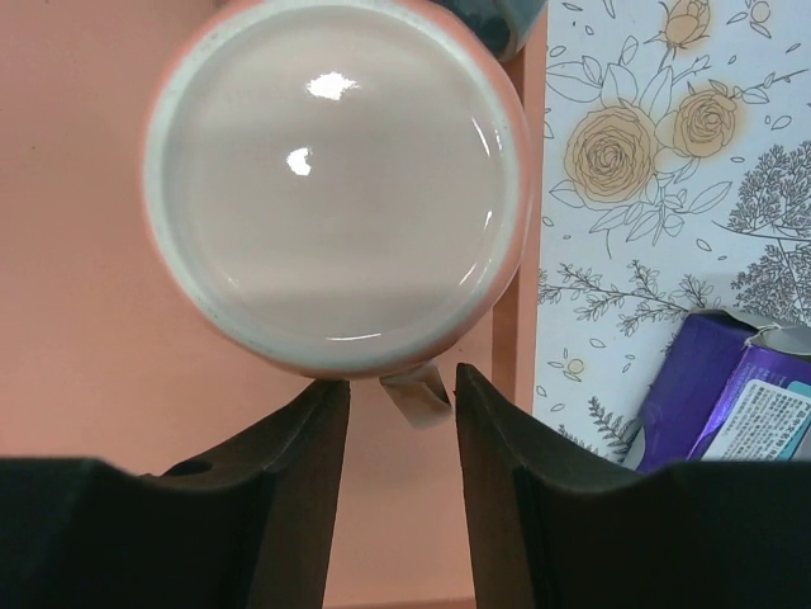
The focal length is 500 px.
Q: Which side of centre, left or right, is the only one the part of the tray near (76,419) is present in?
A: left
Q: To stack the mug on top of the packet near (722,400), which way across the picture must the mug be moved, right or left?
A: right
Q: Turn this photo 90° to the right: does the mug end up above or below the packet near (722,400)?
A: above
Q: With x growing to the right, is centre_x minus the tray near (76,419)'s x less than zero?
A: no
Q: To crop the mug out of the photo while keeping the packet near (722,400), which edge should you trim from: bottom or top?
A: top
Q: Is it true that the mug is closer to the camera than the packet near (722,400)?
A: yes
